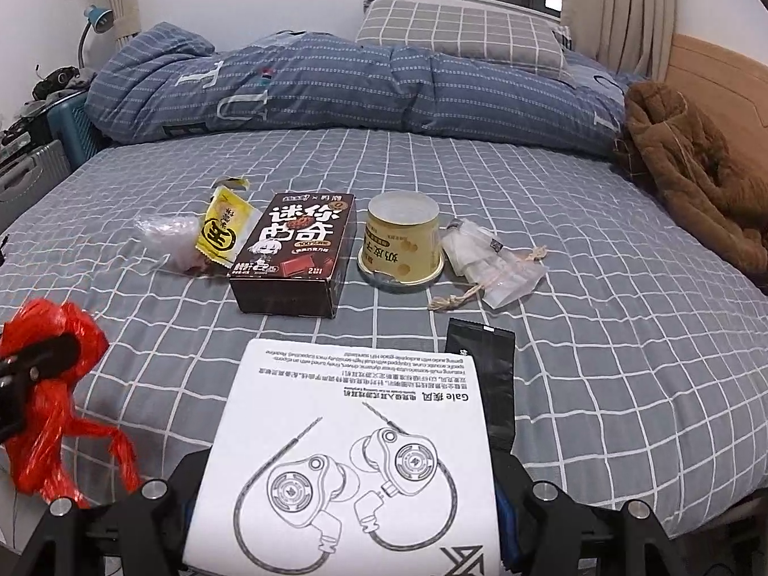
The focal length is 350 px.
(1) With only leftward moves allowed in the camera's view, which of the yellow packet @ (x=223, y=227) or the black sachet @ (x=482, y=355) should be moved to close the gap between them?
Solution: The black sachet.
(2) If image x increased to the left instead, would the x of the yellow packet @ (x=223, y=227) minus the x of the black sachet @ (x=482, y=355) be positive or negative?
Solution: Positive.
